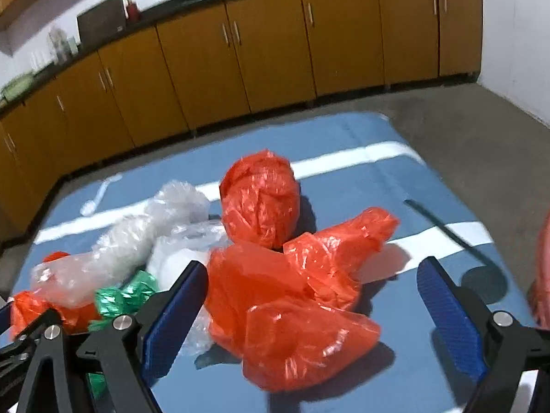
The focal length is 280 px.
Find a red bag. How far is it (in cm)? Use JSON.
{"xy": [259, 191], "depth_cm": 19.8}
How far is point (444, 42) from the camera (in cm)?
144.2
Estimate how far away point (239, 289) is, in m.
0.116
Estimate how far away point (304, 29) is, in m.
1.297
